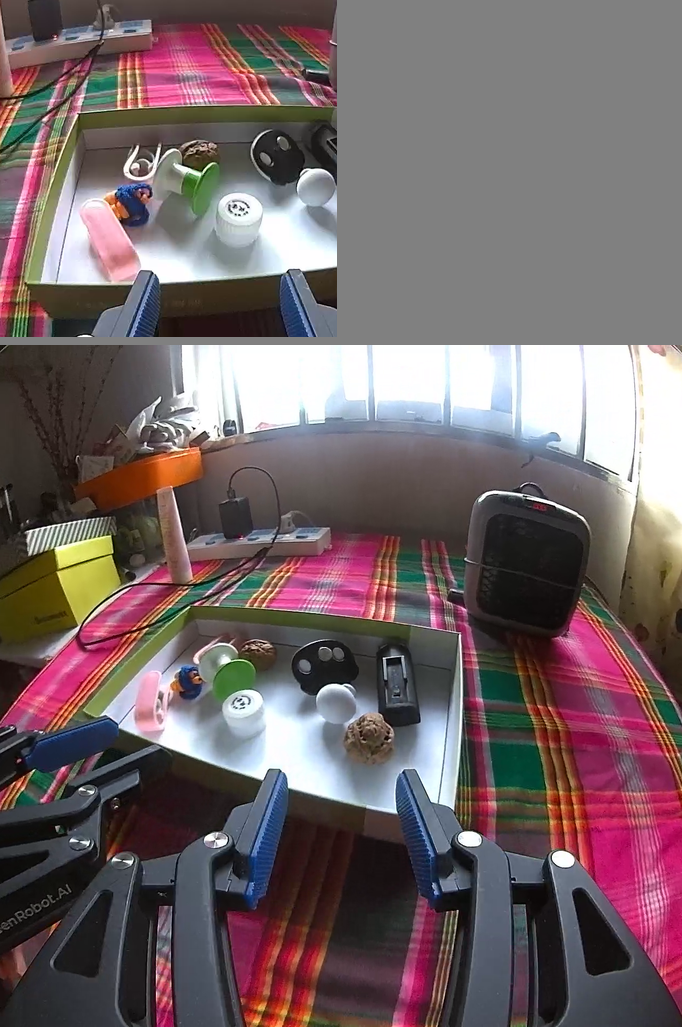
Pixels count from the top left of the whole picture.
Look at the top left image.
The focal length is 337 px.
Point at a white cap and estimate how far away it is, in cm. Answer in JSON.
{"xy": [240, 217], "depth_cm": 18.7}
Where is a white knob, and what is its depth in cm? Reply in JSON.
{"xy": [317, 188], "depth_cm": 21.0}
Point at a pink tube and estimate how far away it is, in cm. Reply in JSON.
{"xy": [109, 239], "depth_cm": 16.3}
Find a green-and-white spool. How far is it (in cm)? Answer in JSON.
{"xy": [190, 180], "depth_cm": 19.5}
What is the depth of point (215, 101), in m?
0.31
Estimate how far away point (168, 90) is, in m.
0.33
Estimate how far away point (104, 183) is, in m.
0.23
